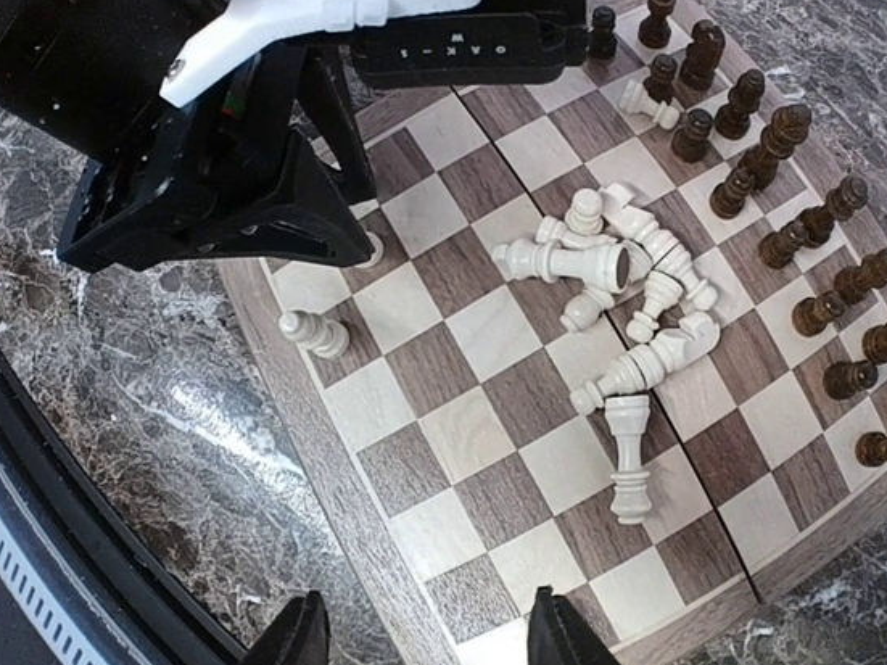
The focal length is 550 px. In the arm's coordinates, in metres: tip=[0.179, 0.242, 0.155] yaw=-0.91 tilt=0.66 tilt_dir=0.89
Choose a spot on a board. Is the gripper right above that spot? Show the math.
Board: at (482, 474)
Going straight down, the gripper lands at: (483, 530)
Offset right in the image ≈ -0.001 m
Offset up in the image ≈ 0.023 m
Image right, in the arm's axes = (cos(yaw), sin(yaw)) = (cos(-0.91), sin(-0.91)) = (0.614, -0.790)
Image up, in the arm's axes = (-sin(yaw), cos(yaw)) = (0.790, 0.614)
Move = offset right × image right + offset up × image up = -0.001 × (0.614, -0.790) + 0.023 × (0.790, 0.614) = (0.018, 0.015) m
Goal = tip + move = (0.179, 0.242) + (0.018, 0.015) = (0.197, 0.257) m
Distance to move = √(0.018² + 0.015²) = 0.023 m
Lined up (within 0.02 m)? 0.023 ≥ 0.02, so no
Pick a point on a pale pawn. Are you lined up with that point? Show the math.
Pale pawn: at (317, 334)
Going straight down, the gripper lands at: (483, 530)
Offset right in the image ≈ -0.062 m
Offset up in the image ≈ 0.077 m
Image right, in the arm's axes = (cos(yaw), sin(yaw)) = (cos(-0.91), sin(-0.91)) = (0.614, -0.790)
Image up, in the arm's axes = (-sin(yaw), cos(yaw)) = (0.790, 0.614)
Move = offset right × image right + offset up × image up = -0.062 × (0.614, -0.790) + 0.077 × (0.790, 0.614) = (0.023, 0.096) m
Goal = tip + move = (0.179, 0.242) + (0.023, 0.096) = (0.202, 0.338) m
Distance to move = √(0.023² + 0.096²) = 0.099 m
Lined up (within 0.02 m)? 0.099 ≥ 0.02, so no
